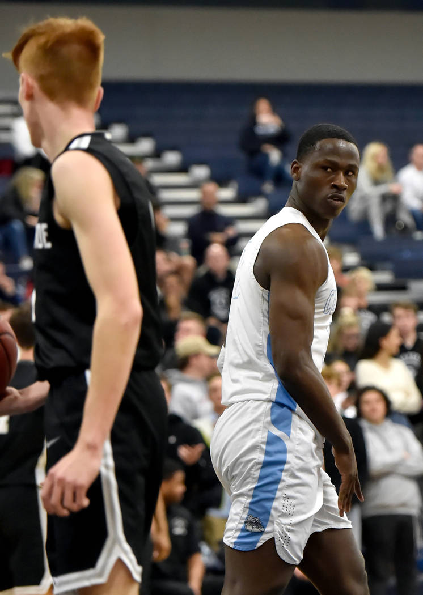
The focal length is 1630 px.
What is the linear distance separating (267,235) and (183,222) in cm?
1744

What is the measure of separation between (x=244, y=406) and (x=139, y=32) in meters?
23.4

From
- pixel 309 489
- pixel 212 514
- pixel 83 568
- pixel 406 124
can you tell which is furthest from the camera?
pixel 406 124

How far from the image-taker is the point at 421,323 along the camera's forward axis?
63.0 feet

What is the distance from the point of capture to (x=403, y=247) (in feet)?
69.6

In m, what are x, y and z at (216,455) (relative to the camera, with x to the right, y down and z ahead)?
(0.02, 0.53, 5.41)

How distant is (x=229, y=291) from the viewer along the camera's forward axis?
1605 cm

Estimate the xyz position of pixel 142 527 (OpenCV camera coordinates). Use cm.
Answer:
(-17, 57, 405)

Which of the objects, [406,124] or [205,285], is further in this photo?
[406,124]

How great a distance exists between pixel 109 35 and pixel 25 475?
21.3m

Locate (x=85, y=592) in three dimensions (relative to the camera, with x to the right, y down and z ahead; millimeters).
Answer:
(-302, 707, 3907)

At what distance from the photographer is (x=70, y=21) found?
4.11 meters

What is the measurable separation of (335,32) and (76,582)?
26.3m

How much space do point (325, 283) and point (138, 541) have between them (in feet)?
5.24

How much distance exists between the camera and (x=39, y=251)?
13.4 feet

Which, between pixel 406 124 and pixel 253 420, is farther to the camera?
pixel 406 124

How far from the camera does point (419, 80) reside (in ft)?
97.9

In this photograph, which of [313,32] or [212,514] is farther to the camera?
[313,32]

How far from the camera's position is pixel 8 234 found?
1641 cm

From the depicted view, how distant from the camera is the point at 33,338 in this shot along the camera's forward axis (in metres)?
7.65

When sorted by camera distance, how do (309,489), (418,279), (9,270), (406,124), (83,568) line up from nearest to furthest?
(83,568) → (309,489) → (9,270) → (418,279) → (406,124)

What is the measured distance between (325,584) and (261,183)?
18.6 metres

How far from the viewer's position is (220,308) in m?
16.0
